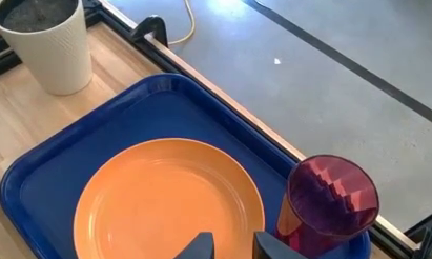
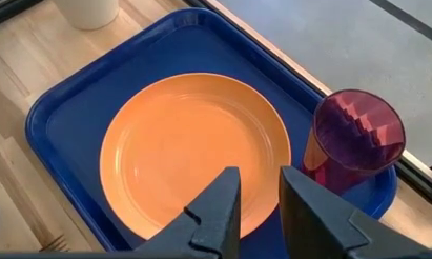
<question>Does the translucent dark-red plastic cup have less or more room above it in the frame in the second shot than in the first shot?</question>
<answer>less</answer>
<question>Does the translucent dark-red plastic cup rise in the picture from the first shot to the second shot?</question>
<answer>yes</answer>
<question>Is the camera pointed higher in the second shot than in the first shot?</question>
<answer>no</answer>
